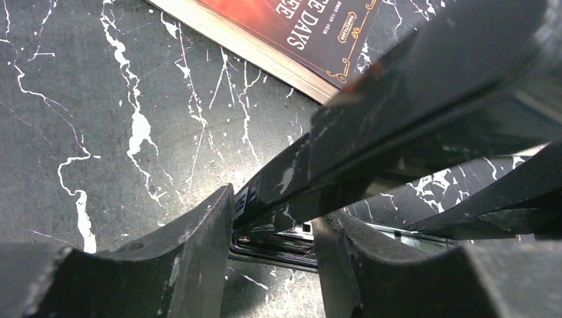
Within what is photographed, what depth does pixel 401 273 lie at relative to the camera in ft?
0.145

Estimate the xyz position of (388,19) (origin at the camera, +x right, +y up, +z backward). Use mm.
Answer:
(107, 135, -269)

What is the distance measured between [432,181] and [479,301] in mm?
230

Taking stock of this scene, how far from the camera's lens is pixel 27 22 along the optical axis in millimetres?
175

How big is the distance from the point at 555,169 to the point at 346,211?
113 millimetres

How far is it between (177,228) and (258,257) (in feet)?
0.286

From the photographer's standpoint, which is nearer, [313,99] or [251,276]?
[251,276]

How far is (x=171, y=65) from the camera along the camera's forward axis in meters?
0.195

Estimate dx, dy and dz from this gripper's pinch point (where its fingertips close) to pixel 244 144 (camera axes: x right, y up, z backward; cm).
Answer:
(-1.9, 3.0, -4.6)

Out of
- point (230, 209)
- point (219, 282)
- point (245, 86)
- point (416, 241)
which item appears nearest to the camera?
point (219, 282)

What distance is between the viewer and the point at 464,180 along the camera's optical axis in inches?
9.62

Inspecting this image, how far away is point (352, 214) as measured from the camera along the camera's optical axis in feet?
0.676

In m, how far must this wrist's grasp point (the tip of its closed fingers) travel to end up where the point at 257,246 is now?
0.034

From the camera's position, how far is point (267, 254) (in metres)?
0.168

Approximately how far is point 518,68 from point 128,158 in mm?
181

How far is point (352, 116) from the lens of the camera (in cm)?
7.4

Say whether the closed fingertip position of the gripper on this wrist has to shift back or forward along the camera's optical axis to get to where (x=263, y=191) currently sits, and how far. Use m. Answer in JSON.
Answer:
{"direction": "back", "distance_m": 0.035}

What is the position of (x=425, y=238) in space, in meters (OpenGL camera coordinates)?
(0.097, -0.050, -0.184)

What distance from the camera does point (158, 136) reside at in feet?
0.592

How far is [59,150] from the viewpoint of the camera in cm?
16.2

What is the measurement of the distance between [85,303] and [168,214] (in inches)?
5.37

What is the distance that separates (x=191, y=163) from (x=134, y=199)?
1.55 inches

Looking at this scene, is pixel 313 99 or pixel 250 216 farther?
pixel 313 99

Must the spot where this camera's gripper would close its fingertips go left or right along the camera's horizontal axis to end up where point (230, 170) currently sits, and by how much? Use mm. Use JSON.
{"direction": "left", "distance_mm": 27}

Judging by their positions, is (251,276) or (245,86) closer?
(251,276)

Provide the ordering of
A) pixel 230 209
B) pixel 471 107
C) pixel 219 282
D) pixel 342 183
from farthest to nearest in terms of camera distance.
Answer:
pixel 230 209, pixel 219 282, pixel 342 183, pixel 471 107

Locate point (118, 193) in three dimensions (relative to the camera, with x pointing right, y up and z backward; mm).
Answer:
(-92, -18, -166)
